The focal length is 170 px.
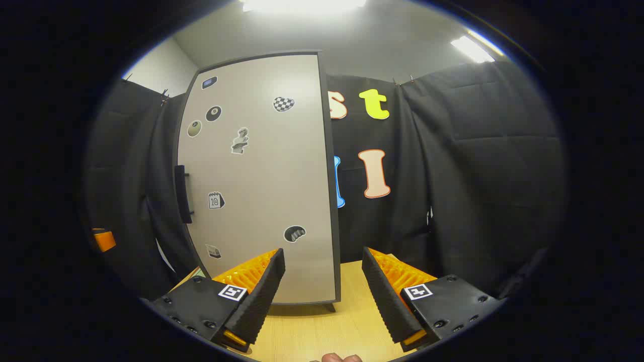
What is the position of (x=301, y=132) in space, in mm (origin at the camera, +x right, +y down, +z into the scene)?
(-44, -121, 306)

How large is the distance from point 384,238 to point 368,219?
0.172 metres

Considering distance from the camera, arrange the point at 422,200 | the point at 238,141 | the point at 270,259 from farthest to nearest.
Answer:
the point at 422,200 → the point at 238,141 → the point at 270,259

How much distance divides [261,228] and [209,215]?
13.3 centimetres

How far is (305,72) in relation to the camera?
11.44 inches

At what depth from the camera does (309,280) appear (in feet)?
1.155

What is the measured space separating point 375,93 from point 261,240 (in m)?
1.114

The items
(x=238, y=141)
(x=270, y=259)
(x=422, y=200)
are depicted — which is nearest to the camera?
(x=270, y=259)

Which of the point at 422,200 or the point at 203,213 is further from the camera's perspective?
the point at 422,200

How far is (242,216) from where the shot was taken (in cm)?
30.9

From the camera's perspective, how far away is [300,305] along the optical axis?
36.6 centimetres

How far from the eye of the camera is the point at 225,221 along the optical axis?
30.3 cm

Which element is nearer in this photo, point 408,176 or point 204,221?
point 204,221

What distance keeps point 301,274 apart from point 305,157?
326 mm

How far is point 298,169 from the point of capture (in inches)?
12.35

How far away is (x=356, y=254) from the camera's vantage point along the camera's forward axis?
0.924m

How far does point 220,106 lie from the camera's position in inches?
10.70

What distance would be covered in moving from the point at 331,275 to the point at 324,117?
42.9 cm

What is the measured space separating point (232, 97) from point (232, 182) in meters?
0.228

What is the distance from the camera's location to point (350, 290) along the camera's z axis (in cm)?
50.5

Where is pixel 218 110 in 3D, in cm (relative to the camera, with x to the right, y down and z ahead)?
(-24.0, -19.4, 27.3)

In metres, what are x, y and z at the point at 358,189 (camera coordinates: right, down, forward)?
(0.214, 0.032, 0.942)
